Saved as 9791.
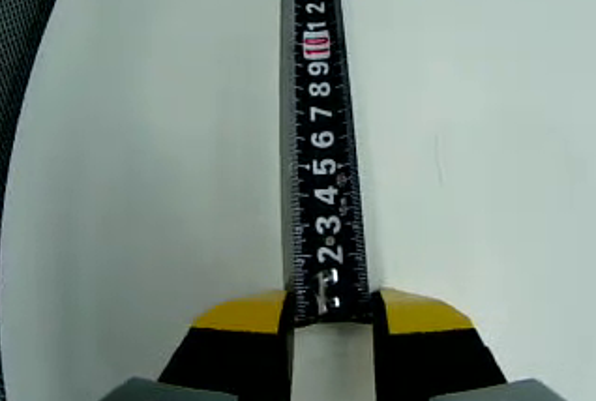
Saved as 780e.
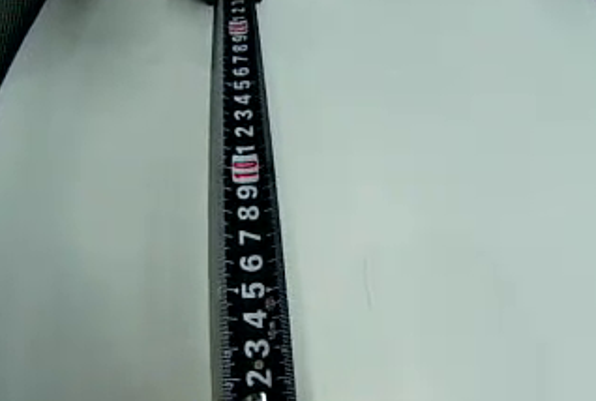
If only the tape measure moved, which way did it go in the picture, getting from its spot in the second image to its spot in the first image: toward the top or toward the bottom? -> toward the top
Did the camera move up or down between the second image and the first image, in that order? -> down
